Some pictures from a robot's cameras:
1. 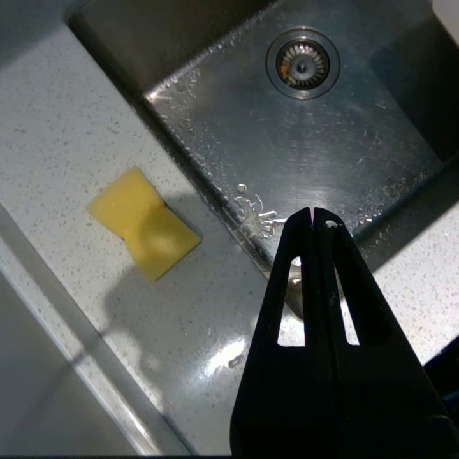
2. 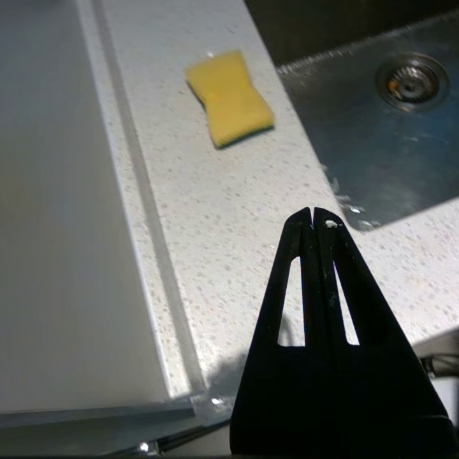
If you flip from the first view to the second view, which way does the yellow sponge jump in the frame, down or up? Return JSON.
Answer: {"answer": "up"}
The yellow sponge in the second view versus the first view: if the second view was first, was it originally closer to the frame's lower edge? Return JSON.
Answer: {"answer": "no"}
